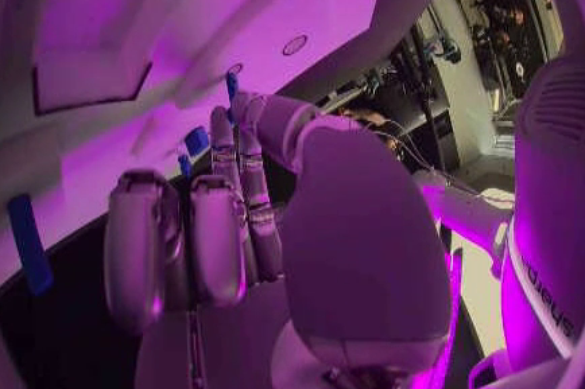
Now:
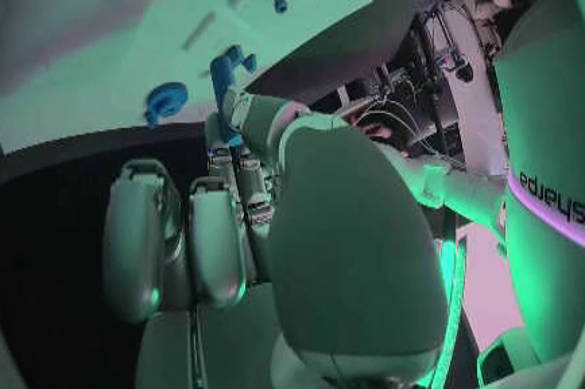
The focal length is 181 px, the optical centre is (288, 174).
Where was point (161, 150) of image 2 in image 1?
hidden
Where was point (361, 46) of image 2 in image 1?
[352, 63]
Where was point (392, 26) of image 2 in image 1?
[387, 39]
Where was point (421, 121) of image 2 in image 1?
[410, 112]
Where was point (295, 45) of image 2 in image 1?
[276, 90]
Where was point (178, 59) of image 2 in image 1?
[134, 158]
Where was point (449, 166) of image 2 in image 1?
[445, 183]
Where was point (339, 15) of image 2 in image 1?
[328, 51]
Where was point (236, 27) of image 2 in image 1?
[195, 111]
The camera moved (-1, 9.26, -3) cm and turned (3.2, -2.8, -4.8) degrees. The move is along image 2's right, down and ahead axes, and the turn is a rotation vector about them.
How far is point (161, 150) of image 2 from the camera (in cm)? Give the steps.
In image 1: hidden, so can't triangulate
Estimated depth ≈ 36.4 cm
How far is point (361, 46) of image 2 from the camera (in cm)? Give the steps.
In image 1: (352, 63)
Lens distortion: too large to triangulate
Estimated depth ≈ 38.4 cm
